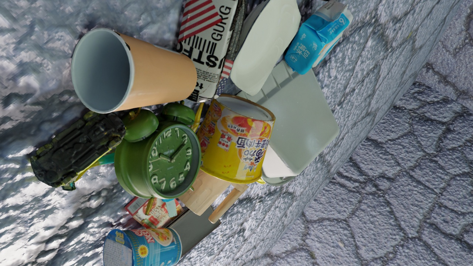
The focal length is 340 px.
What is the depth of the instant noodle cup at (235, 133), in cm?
57.4
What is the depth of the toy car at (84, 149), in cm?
37.8
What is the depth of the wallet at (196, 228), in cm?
70.2
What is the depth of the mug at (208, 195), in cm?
65.6
